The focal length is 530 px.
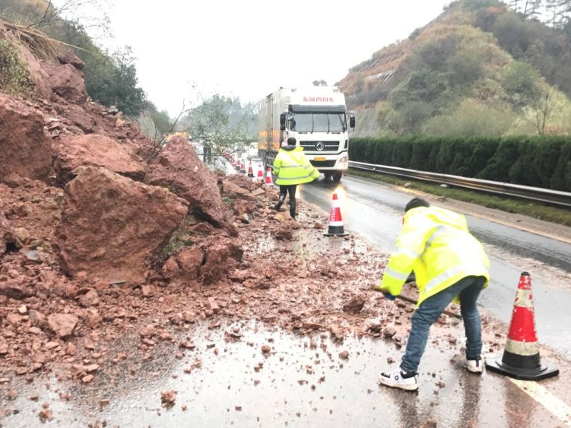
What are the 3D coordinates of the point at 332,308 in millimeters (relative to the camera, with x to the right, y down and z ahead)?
(500, 1010, 5730)

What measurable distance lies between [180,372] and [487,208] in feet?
39.8

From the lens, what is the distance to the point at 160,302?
5595mm

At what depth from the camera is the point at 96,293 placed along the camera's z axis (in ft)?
17.8

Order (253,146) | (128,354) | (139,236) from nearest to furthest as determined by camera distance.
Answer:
(128,354) → (139,236) → (253,146)

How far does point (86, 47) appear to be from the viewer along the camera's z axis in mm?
19617

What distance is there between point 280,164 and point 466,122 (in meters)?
22.4

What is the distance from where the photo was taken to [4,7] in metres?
19.0

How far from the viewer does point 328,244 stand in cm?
917

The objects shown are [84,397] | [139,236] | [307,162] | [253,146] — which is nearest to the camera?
[84,397]

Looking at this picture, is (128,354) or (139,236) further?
(139,236)

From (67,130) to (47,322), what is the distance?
249 inches

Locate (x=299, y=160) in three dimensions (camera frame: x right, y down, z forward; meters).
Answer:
(0.29, -1.13, 11.15)

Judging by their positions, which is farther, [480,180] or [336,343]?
[480,180]

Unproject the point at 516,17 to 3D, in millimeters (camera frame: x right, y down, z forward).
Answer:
(30742, -26291, 73105)

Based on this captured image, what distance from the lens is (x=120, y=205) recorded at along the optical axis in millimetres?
6045

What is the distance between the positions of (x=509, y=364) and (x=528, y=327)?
332 mm

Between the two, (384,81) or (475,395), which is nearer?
(475,395)

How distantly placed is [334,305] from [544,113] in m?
19.6

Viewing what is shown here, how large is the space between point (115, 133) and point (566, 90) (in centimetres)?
6203

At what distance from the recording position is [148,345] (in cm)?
457

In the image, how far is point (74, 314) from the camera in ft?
16.3

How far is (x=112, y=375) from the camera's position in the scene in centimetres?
401
